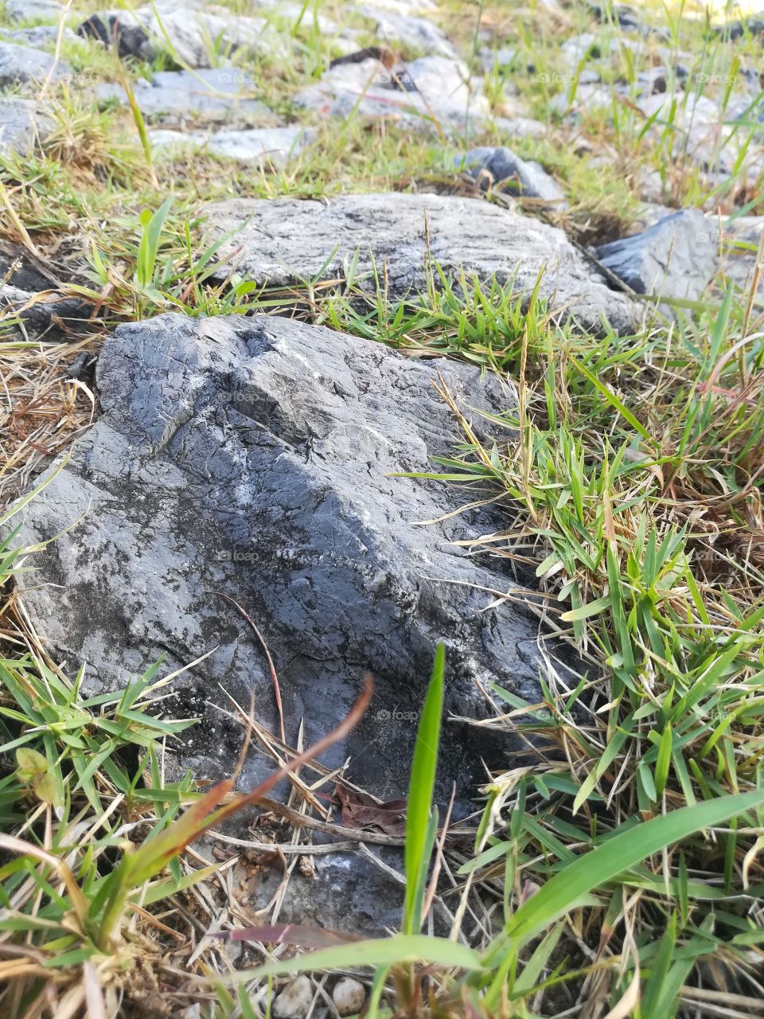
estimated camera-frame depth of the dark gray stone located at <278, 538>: 435 millimeters.
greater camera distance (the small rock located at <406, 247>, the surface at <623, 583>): The small rock located at <406, 247>.
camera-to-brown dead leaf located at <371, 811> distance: 381 millimeters.
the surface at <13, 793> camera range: 338 millimeters.
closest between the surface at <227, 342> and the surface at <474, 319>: The surface at <227, 342>.
